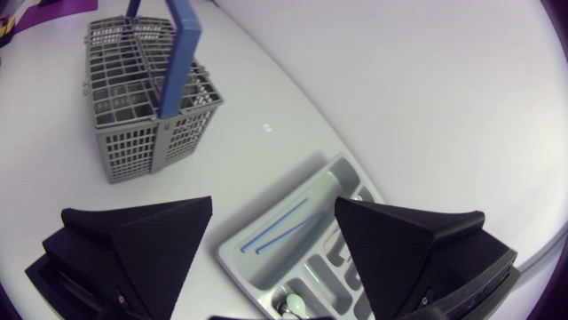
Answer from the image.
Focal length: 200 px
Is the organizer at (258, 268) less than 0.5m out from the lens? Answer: Yes
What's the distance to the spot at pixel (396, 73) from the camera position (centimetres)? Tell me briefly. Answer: The z-distance from the camera to the spot at pixel (396, 73) is 47cm.
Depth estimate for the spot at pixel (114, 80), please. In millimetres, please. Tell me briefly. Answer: Looking through the camera, the spot at pixel (114, 80) is about 147mm away.
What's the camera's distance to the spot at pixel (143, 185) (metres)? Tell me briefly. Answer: The spot at pixel (143, 185) appears at a camera distance of 0.22m.
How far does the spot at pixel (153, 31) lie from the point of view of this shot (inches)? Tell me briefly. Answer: The camera is separated from the spot at pixel (153, 31) by 9in.
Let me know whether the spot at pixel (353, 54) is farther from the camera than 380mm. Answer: Yes
